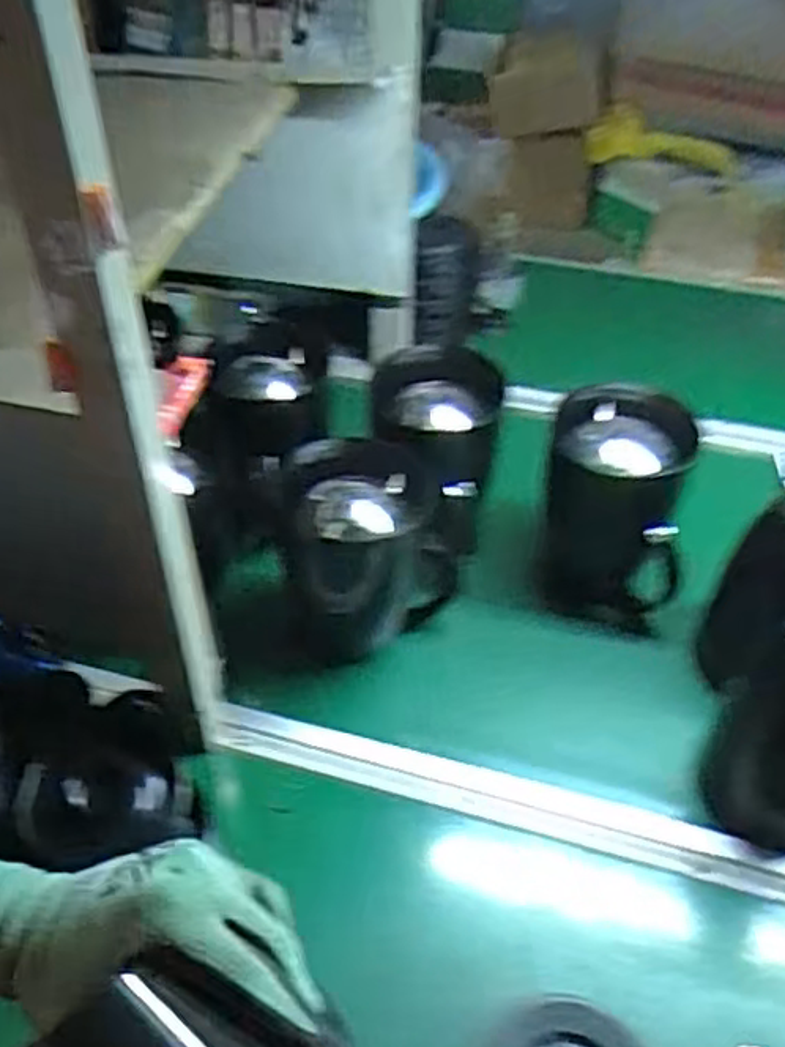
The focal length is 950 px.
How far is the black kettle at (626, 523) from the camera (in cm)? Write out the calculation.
Edge pixels: (633, 385), (599, 622)
True size: about 22.1 cm
Size in the image = sqrt((633 - 599)^2 + (622 - 385)^2) = 239 px
Distance from the camera = focal length * true size / size in the image = 950 * 22.1 / 239 = 87.8 cm
